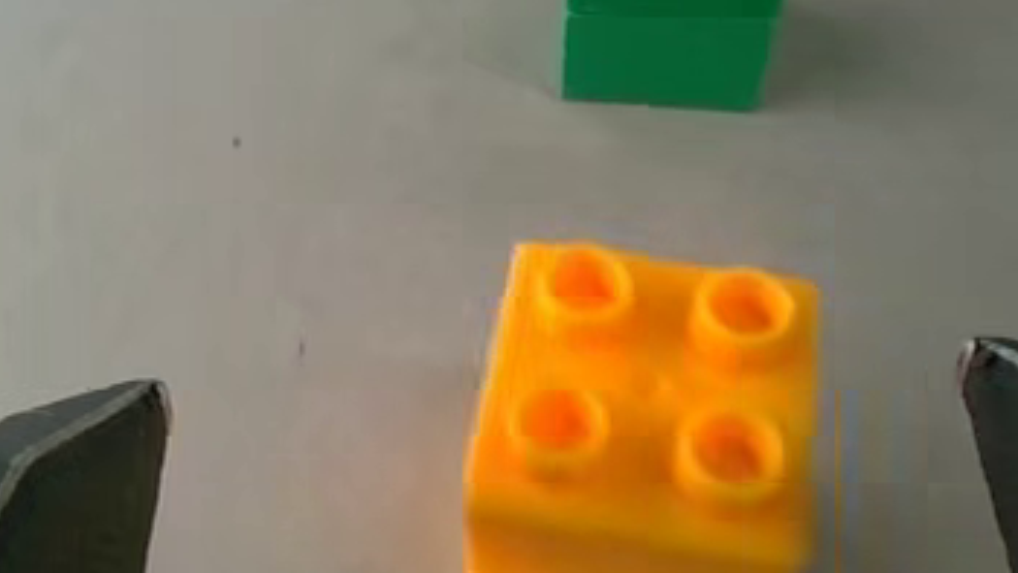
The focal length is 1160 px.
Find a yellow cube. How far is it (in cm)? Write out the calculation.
Pixel: (647, 461)
Opposite edges: (476, 438), (816, 487)
Size in pixels = √((816 - 476)² + (487 - 438)²) = 344 px
Actual size ≈ 3.1 cm
Depth = focal length × actual size / size in pixels = 1160 × 3.1 / 344 = 10.5 cm
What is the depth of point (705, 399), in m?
0.11
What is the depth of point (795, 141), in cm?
16.7
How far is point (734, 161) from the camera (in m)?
0.17
